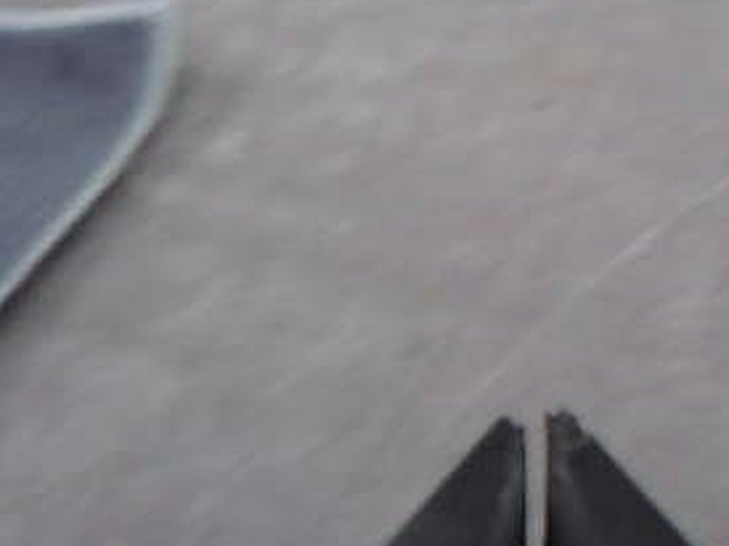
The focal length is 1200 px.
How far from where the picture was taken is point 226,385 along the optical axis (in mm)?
293

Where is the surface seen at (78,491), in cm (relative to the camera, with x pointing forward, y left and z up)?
(26.8, 5.9, -4.5)

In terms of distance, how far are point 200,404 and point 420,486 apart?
2.18 inches

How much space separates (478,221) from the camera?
0.35 metres

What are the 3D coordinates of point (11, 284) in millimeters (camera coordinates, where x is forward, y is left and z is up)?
(314, 86, -2)

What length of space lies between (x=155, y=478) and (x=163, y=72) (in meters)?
0.16

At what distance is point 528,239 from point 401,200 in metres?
0.04

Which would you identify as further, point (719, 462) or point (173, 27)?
point (173, 27)

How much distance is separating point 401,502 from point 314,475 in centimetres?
2.0

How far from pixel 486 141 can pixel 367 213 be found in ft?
0.18

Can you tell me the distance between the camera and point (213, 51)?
0.42 m

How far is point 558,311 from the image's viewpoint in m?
0.32

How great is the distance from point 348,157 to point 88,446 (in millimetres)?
131

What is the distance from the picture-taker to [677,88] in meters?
0.42

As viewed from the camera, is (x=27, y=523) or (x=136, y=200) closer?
(x=27, y=523)

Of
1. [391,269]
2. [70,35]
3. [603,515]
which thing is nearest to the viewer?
[603,515]

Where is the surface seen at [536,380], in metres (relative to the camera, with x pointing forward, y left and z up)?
(0.299, -0.043, -0.027)

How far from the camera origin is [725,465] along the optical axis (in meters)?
0.28

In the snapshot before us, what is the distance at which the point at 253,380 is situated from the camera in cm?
29.5

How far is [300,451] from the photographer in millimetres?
279

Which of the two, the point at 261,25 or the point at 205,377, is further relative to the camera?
the point at 261,25

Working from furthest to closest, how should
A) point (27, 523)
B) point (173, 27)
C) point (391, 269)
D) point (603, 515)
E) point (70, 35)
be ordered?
point (173, 27)
point (70, 35)
point (391, 269)
point (27, 523)
point (603, 515)

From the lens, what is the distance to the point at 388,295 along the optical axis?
0.32m
